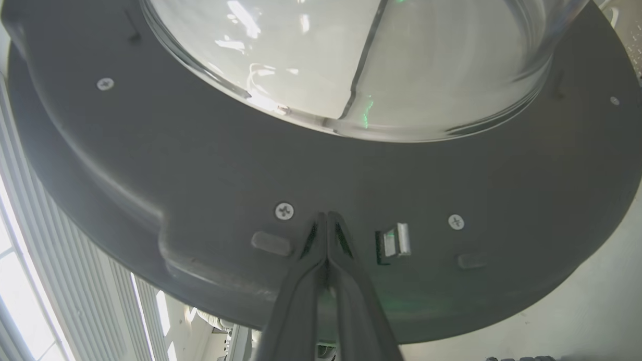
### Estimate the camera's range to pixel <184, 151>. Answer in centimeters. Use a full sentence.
Seen from the camera, pixel <184, 151> lies at a depth of 11.7 cm.

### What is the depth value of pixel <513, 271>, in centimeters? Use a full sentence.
Seen from the camera, pixel <513, 271> lies at a depth of 11.7 cm.

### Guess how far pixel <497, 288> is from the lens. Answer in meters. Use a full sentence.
The depth of pixel <497, 288> is 0.114 m.

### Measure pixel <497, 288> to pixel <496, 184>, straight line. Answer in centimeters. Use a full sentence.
Pixel <497, 288> and pixel <496, 184> sit about 5.3 cm from each other.

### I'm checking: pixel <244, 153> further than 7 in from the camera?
no

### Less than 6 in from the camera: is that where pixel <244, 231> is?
yes

